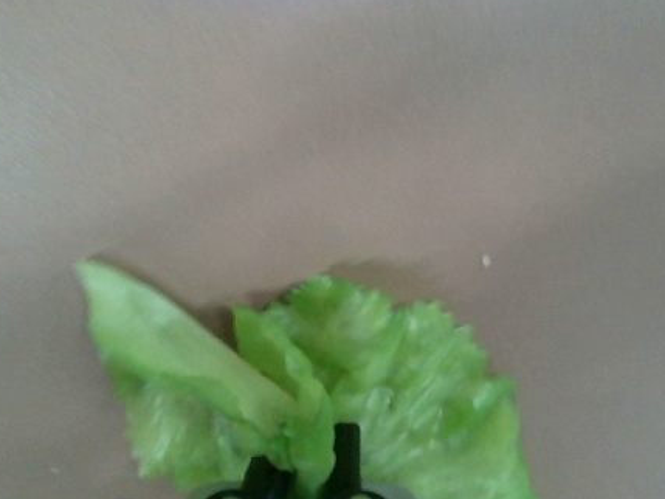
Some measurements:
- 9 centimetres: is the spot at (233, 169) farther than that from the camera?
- Yes
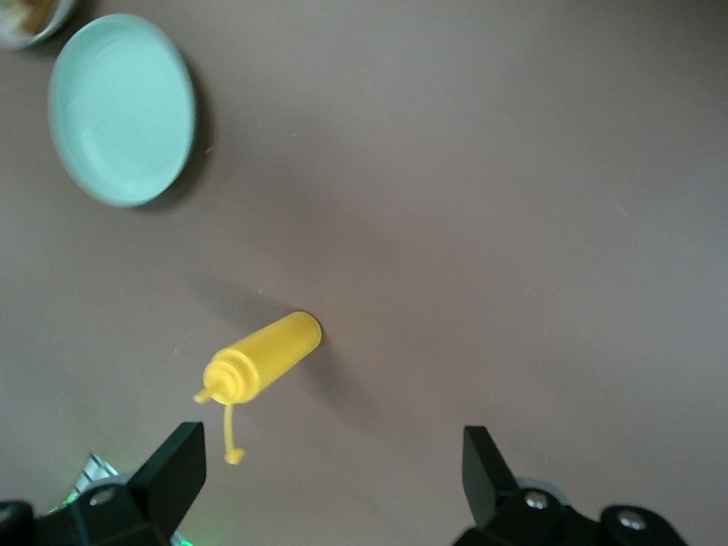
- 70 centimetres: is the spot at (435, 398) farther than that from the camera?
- No
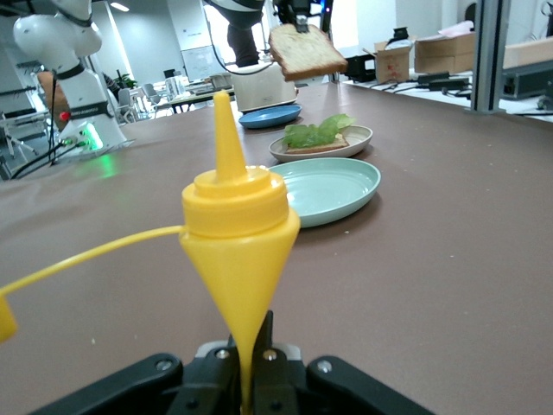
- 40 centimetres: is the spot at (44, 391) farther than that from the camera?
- No
